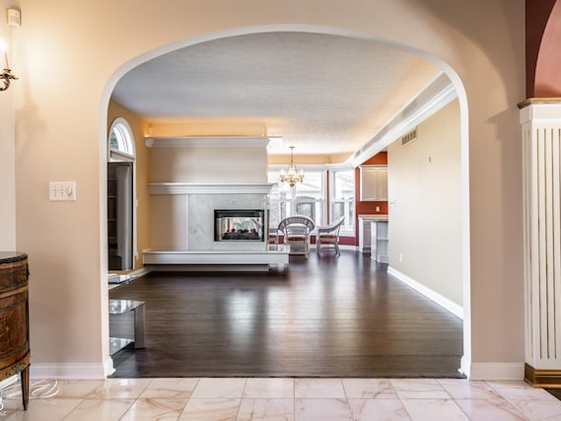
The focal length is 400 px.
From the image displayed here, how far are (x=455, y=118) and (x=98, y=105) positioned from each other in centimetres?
340

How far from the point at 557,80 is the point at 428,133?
8.46ft

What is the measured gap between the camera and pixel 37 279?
2680 millimetres

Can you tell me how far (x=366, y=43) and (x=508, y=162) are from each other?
180cm

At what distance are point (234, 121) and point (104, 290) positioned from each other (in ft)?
15.7

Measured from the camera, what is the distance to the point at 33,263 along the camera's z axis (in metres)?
2.68

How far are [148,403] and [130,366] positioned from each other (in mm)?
616

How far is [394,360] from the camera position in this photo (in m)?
2.93

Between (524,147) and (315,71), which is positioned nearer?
(524,147)

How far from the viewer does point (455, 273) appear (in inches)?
167

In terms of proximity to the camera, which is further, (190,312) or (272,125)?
(272,125)

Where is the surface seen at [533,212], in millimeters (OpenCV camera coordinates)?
(1606, 12, 2488)

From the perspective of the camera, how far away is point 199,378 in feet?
8.75

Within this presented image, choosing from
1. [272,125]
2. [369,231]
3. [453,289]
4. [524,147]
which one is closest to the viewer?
[524,147]

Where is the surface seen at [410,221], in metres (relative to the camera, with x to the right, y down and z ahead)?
(1.93, 0.16, 5.85)

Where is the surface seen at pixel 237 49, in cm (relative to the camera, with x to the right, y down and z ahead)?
(-42, -155, 386)

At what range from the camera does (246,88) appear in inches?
200

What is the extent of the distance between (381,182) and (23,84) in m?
8.97

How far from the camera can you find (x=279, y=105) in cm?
589

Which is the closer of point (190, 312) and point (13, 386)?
point (13, 386)

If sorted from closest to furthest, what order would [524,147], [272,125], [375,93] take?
[524,147]
[375,93]
[272,125]

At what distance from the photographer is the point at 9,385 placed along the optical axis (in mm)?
2598

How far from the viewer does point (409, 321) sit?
396cm
